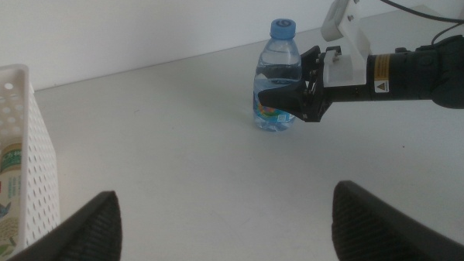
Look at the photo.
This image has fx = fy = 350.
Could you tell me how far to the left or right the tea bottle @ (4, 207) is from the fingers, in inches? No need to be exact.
My estimate is 9 inches to the left.
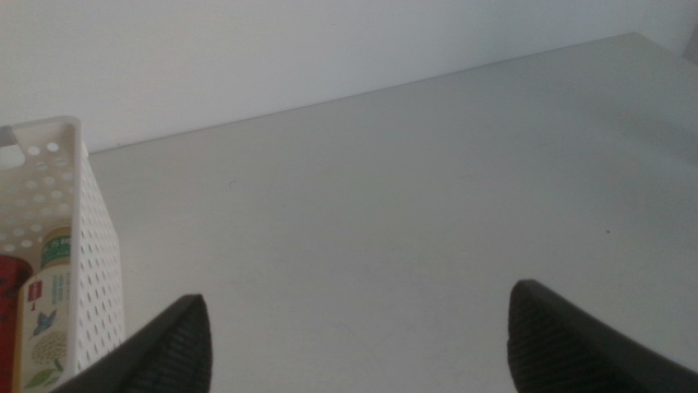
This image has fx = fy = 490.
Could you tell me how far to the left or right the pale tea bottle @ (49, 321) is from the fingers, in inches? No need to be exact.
My estimate is 9 inches to the left.
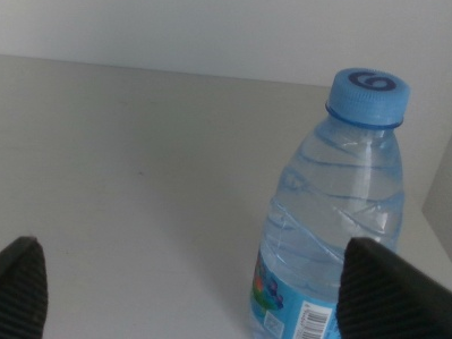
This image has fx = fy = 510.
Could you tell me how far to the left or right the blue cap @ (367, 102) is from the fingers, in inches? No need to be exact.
My estimate is 3 inches to the right.
